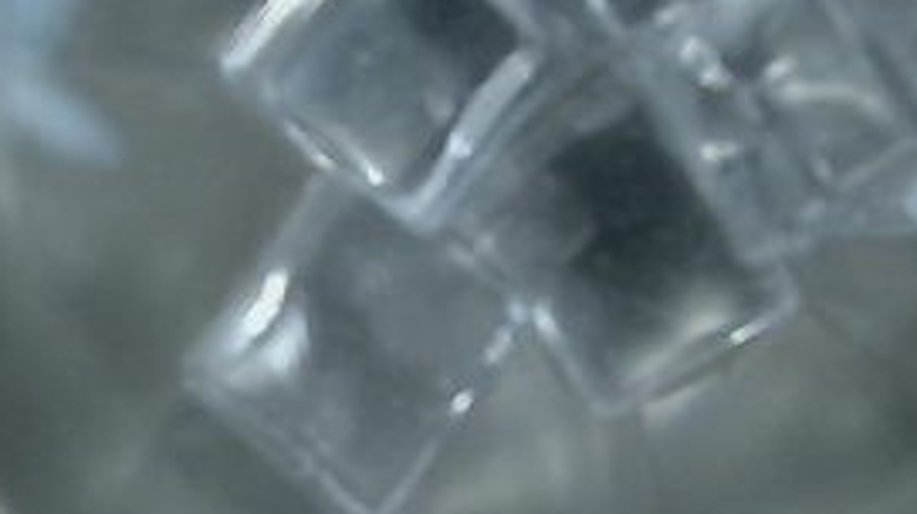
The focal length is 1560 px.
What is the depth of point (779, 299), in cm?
11.8
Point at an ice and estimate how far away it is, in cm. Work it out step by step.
Position in the image: (360, 336)
Endpoints: (273, 454), (434, 237)
Size in pixels = √((434 − 273)² + (454 − 237)²) = 270 px
Actual size ≈ 1.9 cm
Distance = focal length × actual size / size in pixels = 1560 × 1.9 / 270 = 11.0 cm
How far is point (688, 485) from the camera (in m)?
0.117
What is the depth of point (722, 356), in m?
0.115
